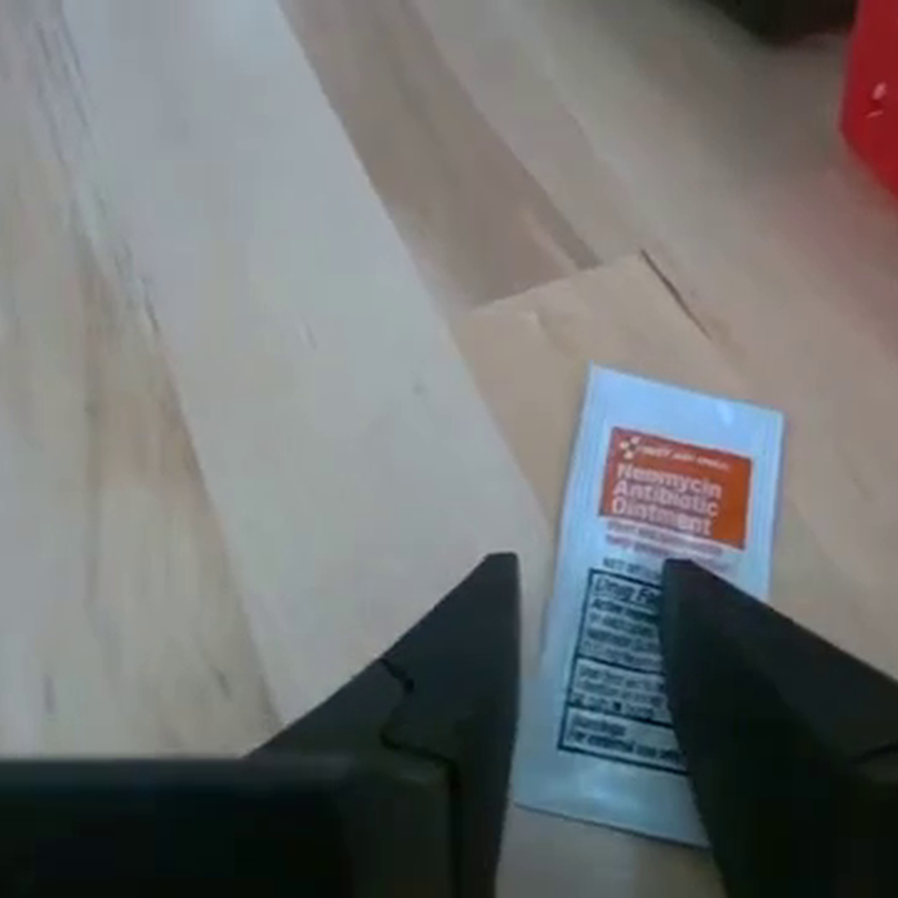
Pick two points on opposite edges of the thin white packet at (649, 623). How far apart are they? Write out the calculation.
True span ≈ 5.3 cm
Opposite edges: (610, 825), (694, 392)
Apparent span = √((694 - 610)² + (825 - 392)²) = 441 px
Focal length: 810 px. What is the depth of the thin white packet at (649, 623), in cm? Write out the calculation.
Depth = focal length · true span / apparent span = 810 · 5.3 / 441 = 9.7 cm
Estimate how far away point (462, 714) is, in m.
0.065
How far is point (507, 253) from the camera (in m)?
0.115
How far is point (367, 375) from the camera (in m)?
0.104
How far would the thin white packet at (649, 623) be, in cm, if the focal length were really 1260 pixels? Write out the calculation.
Depth = focal length · true span / apparent span = 1260 · 5.3 / 441 = 15.1 cm
